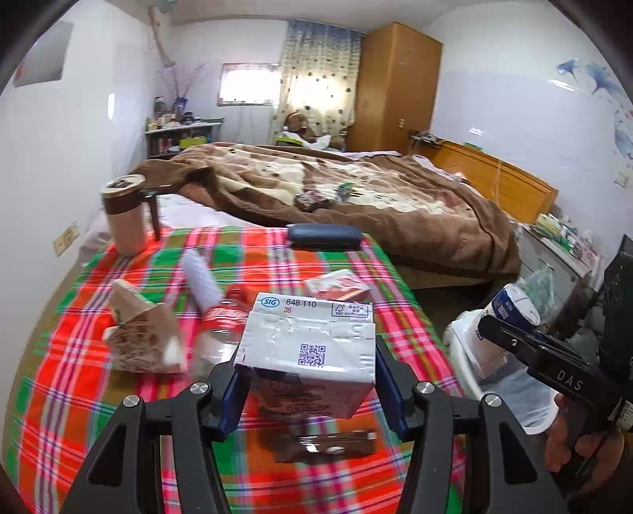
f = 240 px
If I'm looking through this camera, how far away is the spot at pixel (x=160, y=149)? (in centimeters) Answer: It's roughly 178.3 cm from the lens.
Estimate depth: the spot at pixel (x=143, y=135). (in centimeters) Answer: 155.1 cm.
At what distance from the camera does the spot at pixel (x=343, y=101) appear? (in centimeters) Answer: That's 214.3 cm.
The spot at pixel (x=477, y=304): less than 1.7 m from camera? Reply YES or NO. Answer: YES
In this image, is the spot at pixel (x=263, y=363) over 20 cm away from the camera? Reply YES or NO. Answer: NO
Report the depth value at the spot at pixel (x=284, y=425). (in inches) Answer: 7.4 in, roughly.
